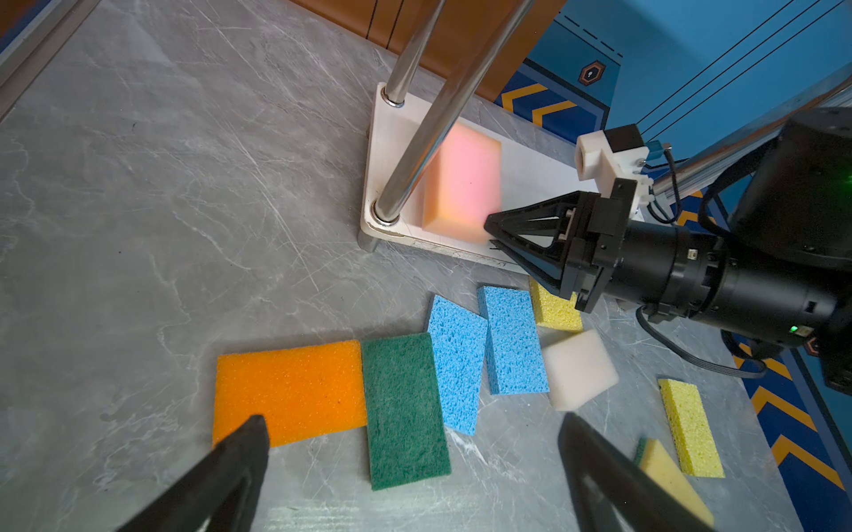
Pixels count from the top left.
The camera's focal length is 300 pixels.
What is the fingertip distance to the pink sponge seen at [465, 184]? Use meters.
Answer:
0.219 meters
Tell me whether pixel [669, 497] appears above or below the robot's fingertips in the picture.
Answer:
below
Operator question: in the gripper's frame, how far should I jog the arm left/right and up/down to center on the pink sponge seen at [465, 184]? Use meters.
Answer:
right 0.049 meters / up 0.024 meters
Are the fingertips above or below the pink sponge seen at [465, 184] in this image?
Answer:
below
